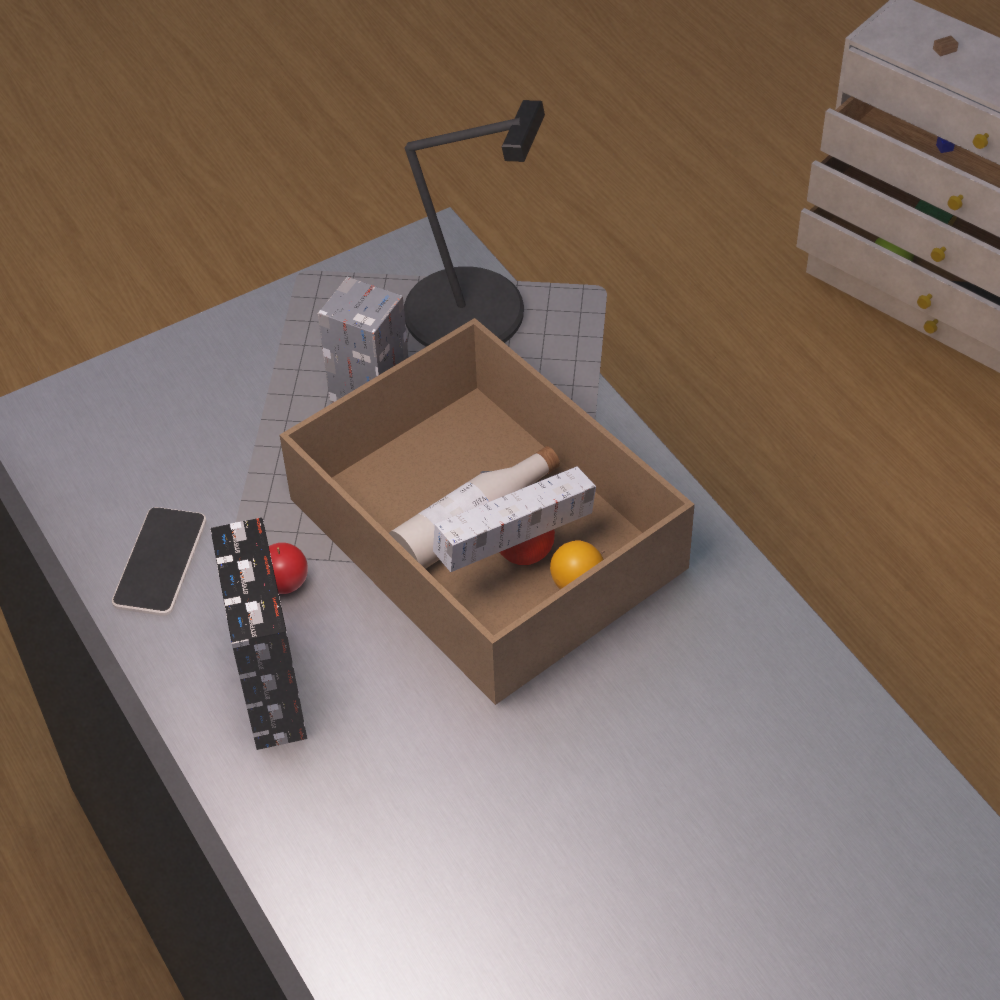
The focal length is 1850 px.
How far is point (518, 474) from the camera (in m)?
2.253
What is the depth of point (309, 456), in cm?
218.6
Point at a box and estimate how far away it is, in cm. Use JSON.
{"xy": [360, 335], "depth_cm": 223.2}
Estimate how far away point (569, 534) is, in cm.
225.1
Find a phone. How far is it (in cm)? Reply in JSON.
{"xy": [159, 561], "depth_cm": 223.7}
